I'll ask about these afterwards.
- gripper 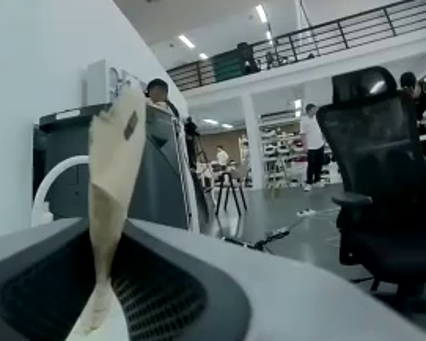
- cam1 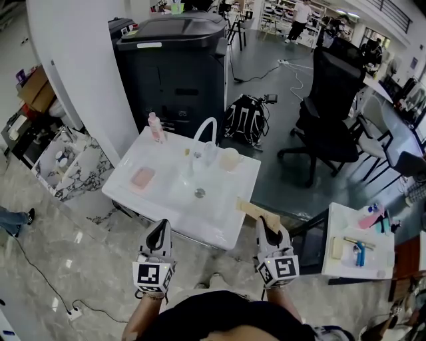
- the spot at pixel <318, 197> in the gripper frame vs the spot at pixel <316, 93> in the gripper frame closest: spot at pixel <318, 197> in the gripper frame
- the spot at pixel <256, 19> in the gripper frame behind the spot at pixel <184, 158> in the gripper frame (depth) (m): 4.76
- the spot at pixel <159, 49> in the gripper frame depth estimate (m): 6.58
